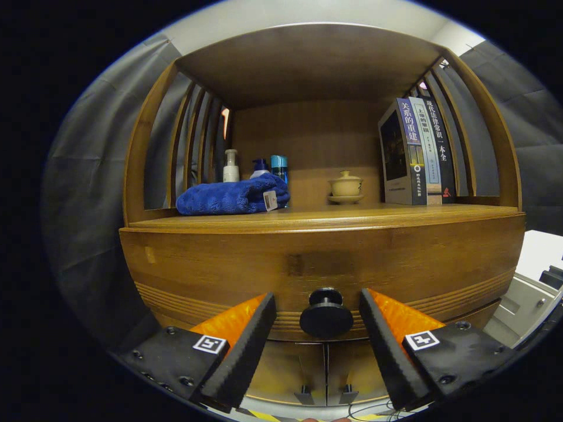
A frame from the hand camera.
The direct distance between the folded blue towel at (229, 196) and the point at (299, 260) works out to 0.177 metres.
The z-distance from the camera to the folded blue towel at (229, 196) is 0.293 metres.
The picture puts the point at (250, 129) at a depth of 0.560 metres.
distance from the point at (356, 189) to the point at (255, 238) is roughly 0.326 metres
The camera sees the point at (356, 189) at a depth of 0.420 metres.
